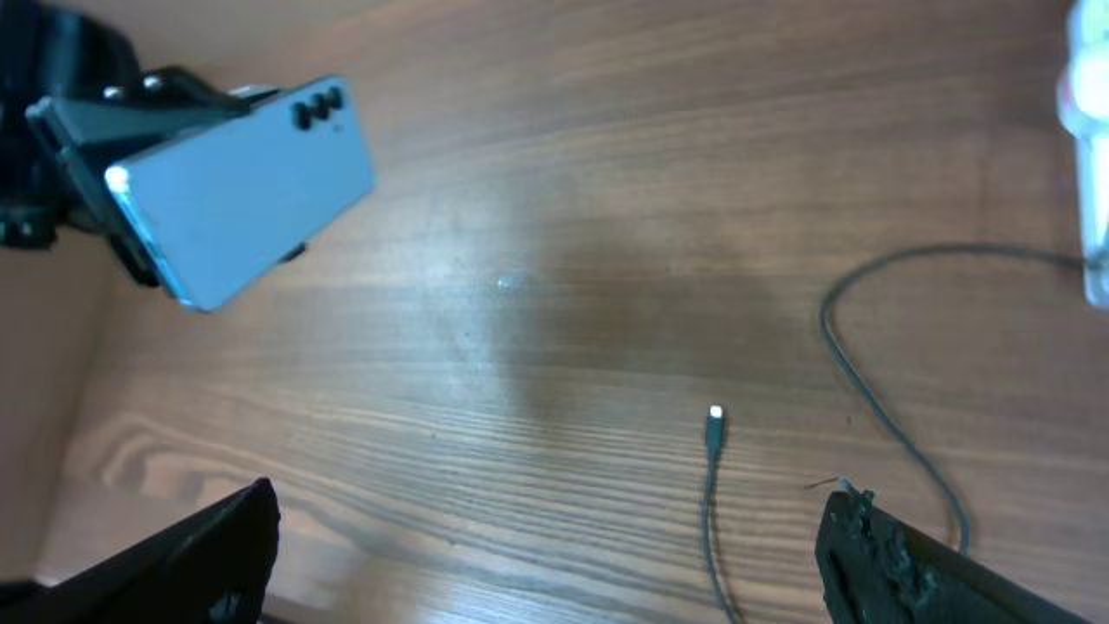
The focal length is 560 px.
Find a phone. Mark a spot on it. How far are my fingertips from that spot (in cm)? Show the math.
Where the fingertips would meet: at (547, 517), depth ≈ 9.5 cm
Phone: at (229, 193), depth ≈ 25.2 cm
Forward = object depth - fingertip depth = 25.2 - 9.5 = 15.7 cm
Right of the fingertips ≈ -14.4 cm
Down from the fingertips ≈ -8.8 cm
Total distance = √(forward² + right² + down²) = √(15.7² + (-14.4)² + (-8.8)²) = 23.0 cm
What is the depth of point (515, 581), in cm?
46.5
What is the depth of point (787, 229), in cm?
43.6
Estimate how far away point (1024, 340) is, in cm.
35.5
